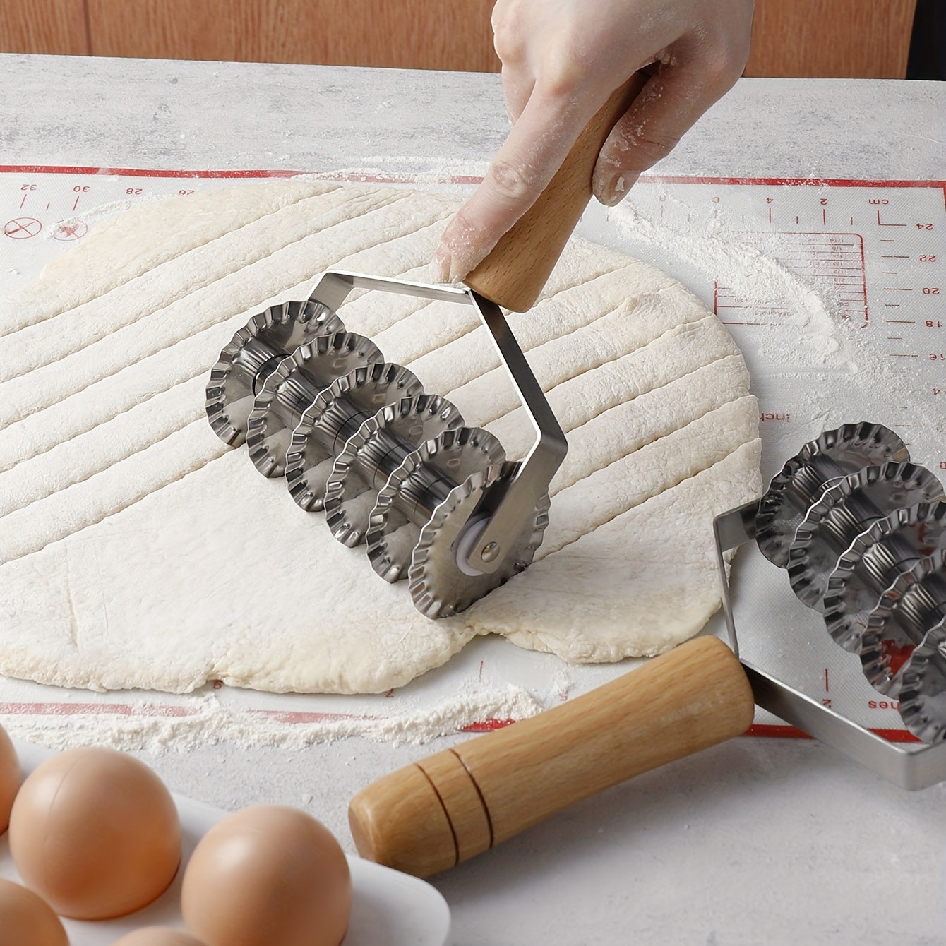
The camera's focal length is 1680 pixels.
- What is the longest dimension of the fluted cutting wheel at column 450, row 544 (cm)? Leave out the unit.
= 5.4
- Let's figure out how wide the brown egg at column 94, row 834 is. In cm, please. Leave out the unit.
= 4.5
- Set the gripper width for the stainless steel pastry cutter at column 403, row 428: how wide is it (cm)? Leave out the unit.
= 11.0
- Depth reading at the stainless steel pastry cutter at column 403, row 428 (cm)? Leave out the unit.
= 54.3
